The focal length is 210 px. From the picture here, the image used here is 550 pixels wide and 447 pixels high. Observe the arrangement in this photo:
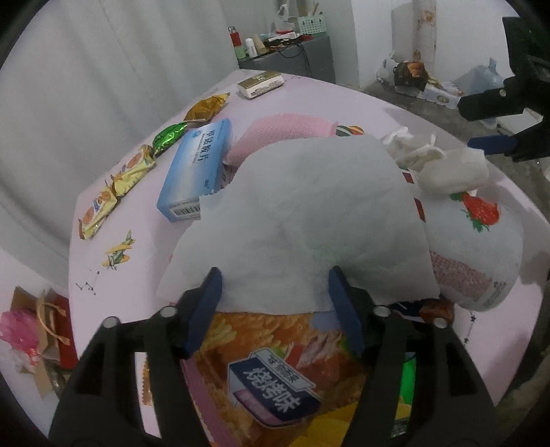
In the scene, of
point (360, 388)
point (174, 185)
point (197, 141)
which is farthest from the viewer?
point (197, 141)

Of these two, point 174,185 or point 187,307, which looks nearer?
point 187,307

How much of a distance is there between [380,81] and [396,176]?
62.50 inches

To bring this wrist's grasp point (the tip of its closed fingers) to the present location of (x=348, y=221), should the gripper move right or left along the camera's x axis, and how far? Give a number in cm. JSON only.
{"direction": "right", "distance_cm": 3.6}

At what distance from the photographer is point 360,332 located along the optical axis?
0.206 ft

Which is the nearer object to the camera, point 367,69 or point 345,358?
point 345,358

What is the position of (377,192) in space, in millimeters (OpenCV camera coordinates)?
(49, -13, 94)

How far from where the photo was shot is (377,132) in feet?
0.69

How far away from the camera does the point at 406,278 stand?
0.282 feet

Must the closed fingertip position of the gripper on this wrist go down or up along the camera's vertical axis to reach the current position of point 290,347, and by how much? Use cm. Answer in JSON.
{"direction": "down", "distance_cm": 2.1}

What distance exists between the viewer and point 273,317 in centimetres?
9.5

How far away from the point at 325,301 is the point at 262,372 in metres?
0.04

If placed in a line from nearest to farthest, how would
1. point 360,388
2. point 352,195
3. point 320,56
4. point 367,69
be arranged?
point 360,388 < point 352,195 < point 320,56 < point 367,69

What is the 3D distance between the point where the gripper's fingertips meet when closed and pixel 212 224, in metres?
0.05

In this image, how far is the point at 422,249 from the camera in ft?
0.26

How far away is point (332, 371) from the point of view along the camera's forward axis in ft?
0.23

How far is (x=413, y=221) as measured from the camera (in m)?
0.08

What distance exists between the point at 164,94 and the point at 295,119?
31.44 inches

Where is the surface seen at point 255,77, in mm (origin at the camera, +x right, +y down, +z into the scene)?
(-37, -255, 316)

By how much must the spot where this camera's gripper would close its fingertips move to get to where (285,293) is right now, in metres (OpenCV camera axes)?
(0.005, 0.002, -0.028)

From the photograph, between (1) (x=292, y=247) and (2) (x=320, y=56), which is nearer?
(1) (x=292, y=247)

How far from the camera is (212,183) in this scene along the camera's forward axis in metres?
0.18

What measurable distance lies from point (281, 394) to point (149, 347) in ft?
0.17

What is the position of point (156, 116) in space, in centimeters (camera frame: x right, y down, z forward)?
(-52.1, -45.0, 72.9)

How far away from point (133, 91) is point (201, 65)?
312 millimetres

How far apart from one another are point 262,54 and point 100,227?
95.1 cm

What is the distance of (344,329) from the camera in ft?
0.24
